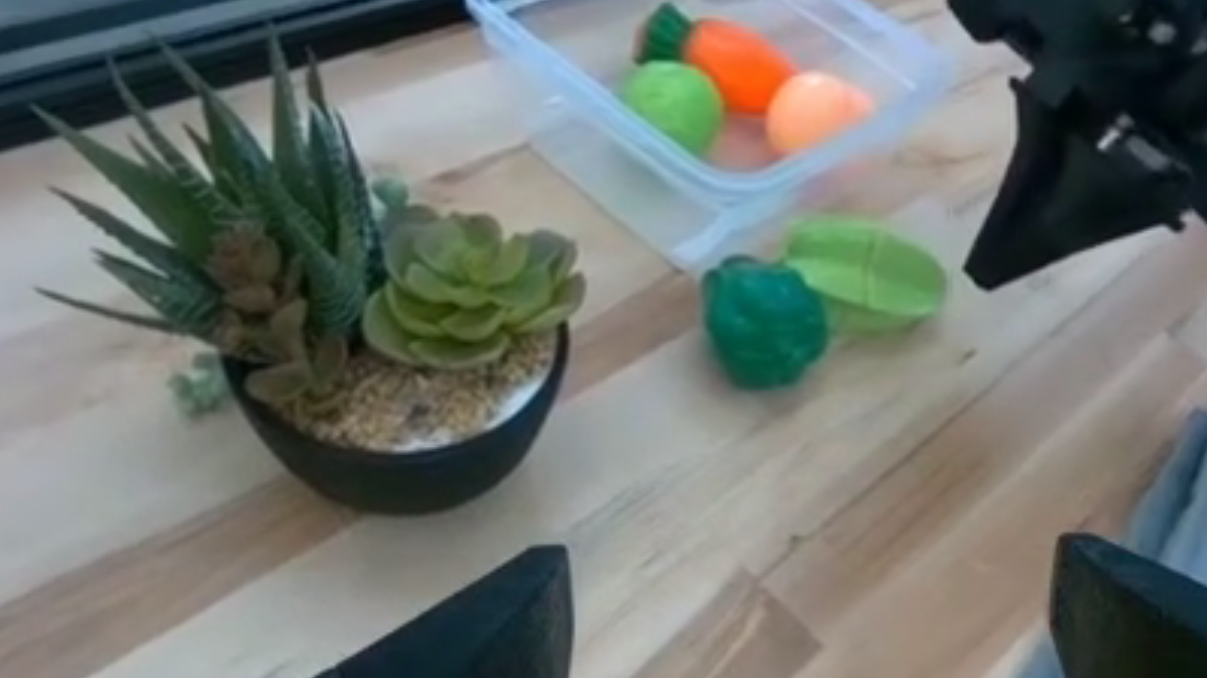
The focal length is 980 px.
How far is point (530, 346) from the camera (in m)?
0.30
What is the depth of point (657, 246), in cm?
43.3
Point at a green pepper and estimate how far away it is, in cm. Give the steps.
Pixel: (763, 316)
Edge pixels: (765, 264), (765, 388)
Apparent size = 388 − 264 = 124 px
Actual size ≈ 4.8 cm
Distance = focal length × actual size / apparent size = 980 × 4.8 / 124 = 37.9 cm
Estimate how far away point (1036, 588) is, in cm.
36.3
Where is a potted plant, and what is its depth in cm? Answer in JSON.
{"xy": [382, 313], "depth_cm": 28.2}
